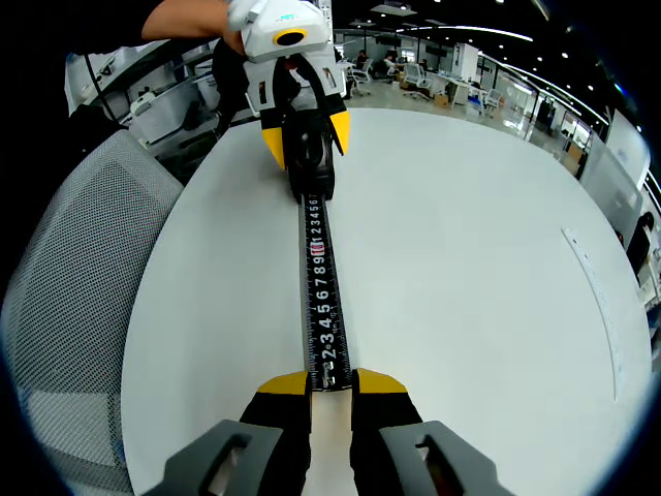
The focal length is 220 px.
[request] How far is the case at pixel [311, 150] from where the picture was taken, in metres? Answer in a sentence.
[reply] The z-distance from the camera to the case at pixel [311, 150] is 0.187 metres.
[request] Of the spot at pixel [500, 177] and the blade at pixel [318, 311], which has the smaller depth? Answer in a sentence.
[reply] From the camera's viewpoint, the closer of the spot at pixel [500, 177] and the blade at pixel [318, 311] is the blade at pixel [318, 311].
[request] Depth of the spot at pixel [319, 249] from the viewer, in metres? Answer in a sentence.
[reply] In camera coordinates, the spot at pixel [319, 249] has a depth of 0.168 metres.
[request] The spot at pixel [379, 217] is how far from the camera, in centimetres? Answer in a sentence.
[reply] Relative to the camera, the spot at pixel [379, 217] sits at a depth of 19.7 centimetres.
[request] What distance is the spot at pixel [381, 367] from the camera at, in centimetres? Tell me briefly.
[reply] The depth of the spot at pixel [381, 367] is 12.6 centimetres.
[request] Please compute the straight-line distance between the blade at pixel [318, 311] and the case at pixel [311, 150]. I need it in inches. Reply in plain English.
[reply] Straight-line distance, the blade at pixel [318, 311] to the case at pixel [311, 150]: 5.8 inches.
